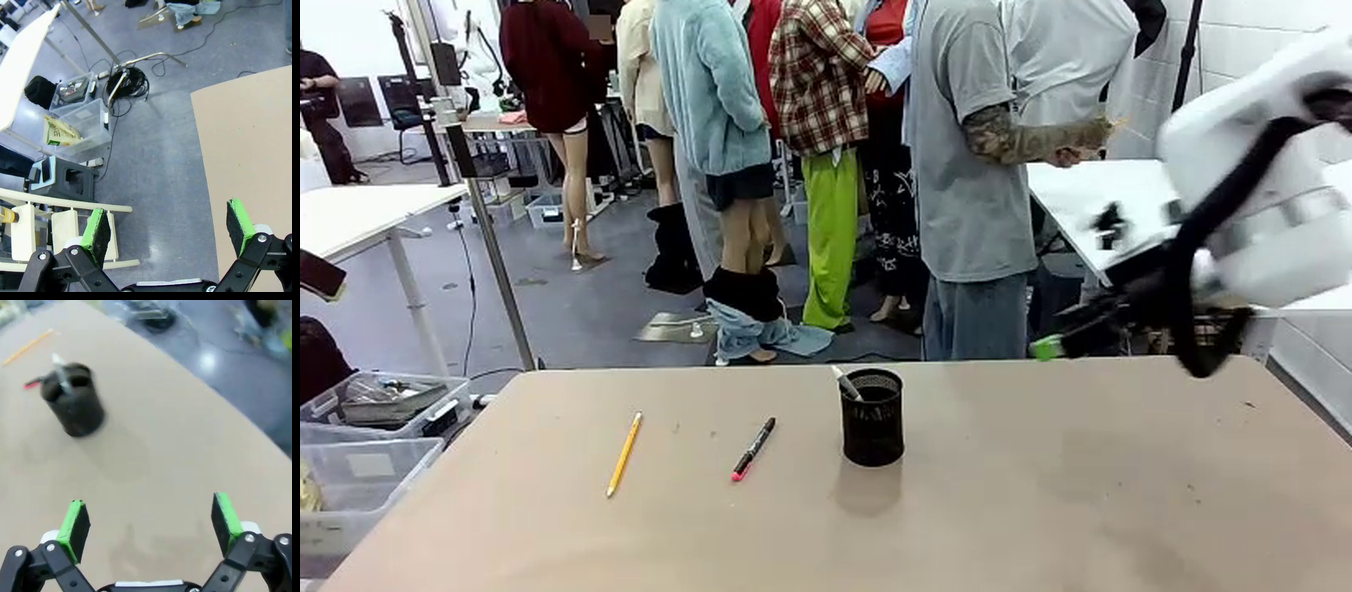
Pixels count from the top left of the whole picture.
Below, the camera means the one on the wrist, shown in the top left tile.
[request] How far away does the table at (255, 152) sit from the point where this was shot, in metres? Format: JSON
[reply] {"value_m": 0.436}
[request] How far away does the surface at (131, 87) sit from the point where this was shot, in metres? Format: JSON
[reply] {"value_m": 1.923}
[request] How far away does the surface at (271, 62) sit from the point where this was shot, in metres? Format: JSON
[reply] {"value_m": 1.426}
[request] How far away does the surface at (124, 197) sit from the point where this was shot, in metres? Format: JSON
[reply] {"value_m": 1.624}
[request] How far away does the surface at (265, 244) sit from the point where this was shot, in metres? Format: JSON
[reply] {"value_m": 0.081}
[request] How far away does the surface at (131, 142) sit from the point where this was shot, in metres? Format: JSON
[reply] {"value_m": 1.761}
